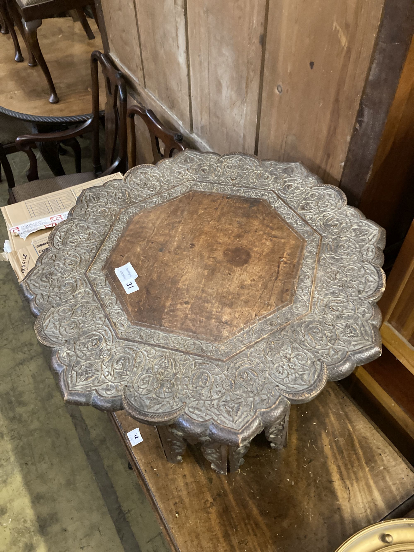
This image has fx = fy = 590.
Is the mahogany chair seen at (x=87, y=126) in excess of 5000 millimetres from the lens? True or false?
False
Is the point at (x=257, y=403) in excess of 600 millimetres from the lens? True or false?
True
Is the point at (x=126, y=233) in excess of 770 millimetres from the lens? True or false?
True
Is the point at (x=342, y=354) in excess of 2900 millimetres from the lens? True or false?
False
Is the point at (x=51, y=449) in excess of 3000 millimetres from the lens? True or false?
False
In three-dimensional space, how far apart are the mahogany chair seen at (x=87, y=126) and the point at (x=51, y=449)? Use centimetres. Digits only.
130.8
